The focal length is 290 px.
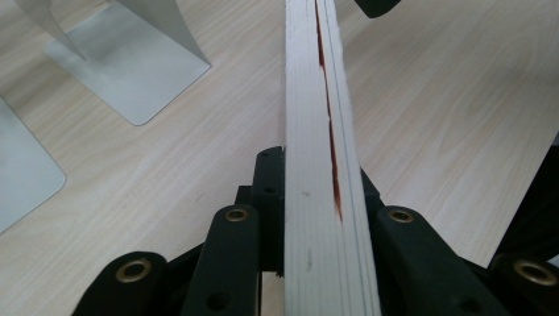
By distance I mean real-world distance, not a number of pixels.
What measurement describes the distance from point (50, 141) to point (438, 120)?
0.316 meters

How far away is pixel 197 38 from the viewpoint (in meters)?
0.272

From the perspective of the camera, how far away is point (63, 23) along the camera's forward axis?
0.904 feet

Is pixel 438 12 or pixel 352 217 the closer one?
pixel 352 217

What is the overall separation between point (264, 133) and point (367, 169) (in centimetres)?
8.6

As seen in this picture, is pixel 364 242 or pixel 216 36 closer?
pixel 364 242

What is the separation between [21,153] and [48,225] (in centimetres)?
6.6

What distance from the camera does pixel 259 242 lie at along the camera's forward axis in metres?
0.066

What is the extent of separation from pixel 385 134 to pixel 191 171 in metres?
0.158

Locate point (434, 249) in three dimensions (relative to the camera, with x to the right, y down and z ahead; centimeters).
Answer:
(3.4, 2.0, 6.3)

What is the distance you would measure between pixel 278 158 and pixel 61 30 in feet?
0.693

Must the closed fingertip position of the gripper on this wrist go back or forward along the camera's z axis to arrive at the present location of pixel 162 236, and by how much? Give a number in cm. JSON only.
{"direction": "forward", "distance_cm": 8.3}

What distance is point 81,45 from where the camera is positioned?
10.40 inches

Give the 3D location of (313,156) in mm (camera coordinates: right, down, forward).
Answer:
(10, -1, 82)

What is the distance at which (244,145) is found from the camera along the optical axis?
0.227 meters

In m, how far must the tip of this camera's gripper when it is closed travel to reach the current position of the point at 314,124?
0.031

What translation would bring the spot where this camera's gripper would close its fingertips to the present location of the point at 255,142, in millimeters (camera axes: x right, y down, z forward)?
(-29, -20, 115)

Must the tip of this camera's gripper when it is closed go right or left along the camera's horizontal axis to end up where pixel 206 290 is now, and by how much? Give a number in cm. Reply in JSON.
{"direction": "left", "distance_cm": 2.3}

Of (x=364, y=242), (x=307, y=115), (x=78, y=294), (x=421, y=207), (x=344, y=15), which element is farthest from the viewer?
(x=344, y=15)

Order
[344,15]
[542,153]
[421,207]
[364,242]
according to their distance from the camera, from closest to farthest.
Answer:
1. [364,242]
2. [421,207]
3. [542,153]
4. [344,15]

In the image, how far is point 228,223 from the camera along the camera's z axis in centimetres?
7.3

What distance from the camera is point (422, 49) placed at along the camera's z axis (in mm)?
276

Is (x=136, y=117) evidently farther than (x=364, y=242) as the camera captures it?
Yes

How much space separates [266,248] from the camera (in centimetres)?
8.0

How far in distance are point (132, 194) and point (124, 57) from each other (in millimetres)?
134

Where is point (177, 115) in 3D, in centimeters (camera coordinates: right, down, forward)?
(-8.5, -3.6, 23.6)

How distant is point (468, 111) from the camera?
0.813ft
